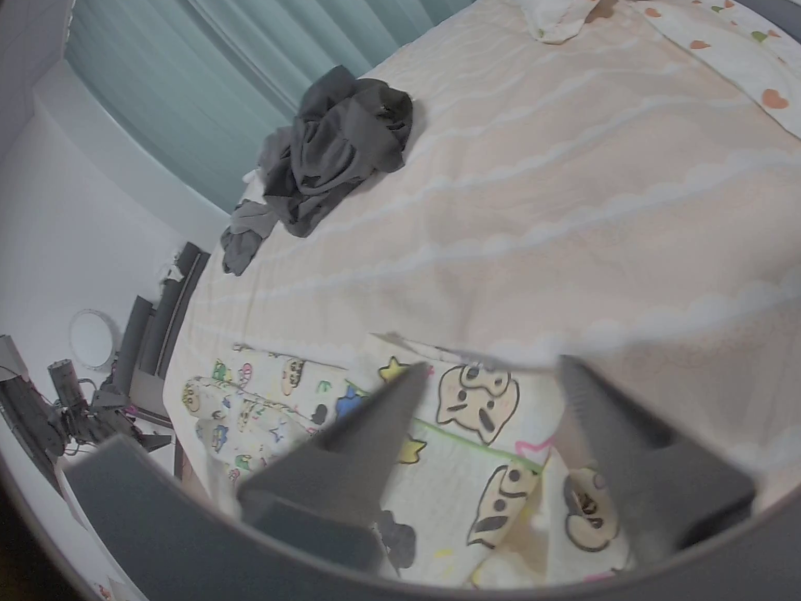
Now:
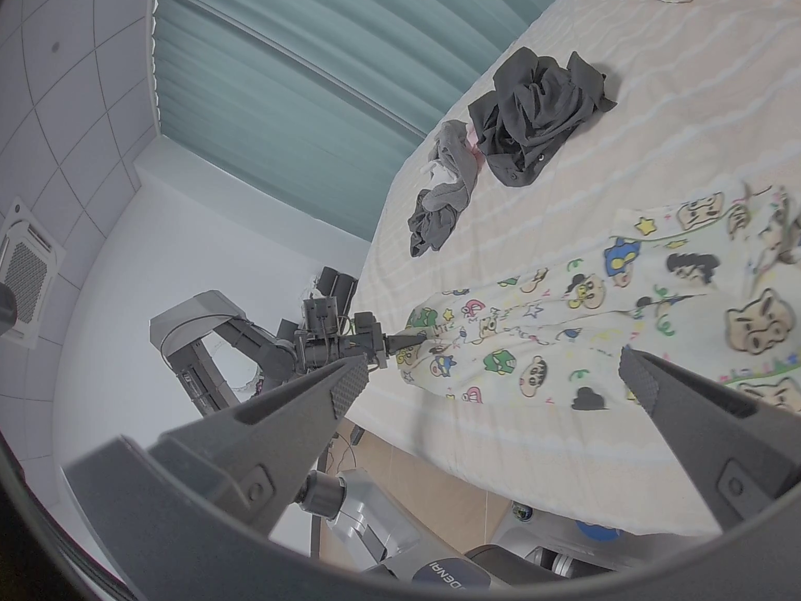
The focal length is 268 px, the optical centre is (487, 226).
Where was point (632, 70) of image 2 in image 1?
[436, 124]
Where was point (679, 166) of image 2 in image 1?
[392, 301]
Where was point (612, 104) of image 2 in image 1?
[400, 164]
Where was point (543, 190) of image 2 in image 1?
[304, 253]
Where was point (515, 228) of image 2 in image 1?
[276, 289]
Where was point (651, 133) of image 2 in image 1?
[398, 231]
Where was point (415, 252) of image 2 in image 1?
[226, 269]
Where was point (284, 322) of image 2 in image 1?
[139, 299]
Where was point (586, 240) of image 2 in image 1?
[300, 344]
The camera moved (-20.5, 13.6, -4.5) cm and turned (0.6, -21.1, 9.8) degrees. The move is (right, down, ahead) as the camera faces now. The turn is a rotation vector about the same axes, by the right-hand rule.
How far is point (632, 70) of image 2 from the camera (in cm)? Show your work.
Match in image 1: (436, 124)
Lens distortion: too large to triangulate
Depth ≈ 38.1 cm
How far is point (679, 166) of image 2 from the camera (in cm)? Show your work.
Match in image 1: (392, 301)
Lens distortion: too large to triangulate
Depth ≈ 26.2 cm
